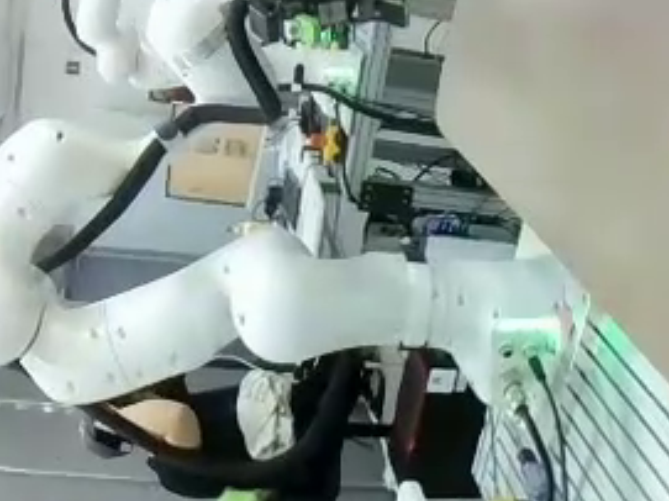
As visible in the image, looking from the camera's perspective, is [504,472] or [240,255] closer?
[240,255]

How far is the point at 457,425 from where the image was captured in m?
2.51

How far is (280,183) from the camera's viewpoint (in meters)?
3.49

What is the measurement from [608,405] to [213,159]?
295.6cm

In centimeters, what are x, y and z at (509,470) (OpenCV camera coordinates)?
(23.0, 29.5, 115.0)

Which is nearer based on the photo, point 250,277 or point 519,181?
point 519,181

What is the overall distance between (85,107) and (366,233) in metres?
4.46

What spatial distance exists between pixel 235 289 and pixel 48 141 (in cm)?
27.2

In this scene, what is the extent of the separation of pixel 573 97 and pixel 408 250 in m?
1.99

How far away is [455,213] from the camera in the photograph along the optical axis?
271.1 cm

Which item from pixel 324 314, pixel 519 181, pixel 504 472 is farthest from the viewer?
pixel 504 472

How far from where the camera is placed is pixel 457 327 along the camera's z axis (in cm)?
103.2

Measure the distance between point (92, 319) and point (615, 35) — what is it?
2.102ft

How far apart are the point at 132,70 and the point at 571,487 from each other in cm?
179.5

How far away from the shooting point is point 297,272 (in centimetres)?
97.9

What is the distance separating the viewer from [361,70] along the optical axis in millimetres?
2406

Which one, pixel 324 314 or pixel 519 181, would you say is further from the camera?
pixel 324 314

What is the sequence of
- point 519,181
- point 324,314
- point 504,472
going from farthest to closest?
1. point 504,472
2. point 324,314
3. point 519,181

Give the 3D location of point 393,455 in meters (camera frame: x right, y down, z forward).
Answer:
(0.173, 0.629, 2.684)

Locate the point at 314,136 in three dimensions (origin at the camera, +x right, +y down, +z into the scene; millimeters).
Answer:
(-69, -368, 2886)

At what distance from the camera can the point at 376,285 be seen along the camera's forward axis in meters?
1.01

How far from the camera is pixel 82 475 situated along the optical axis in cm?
442.4

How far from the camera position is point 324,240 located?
268.4 centimetres
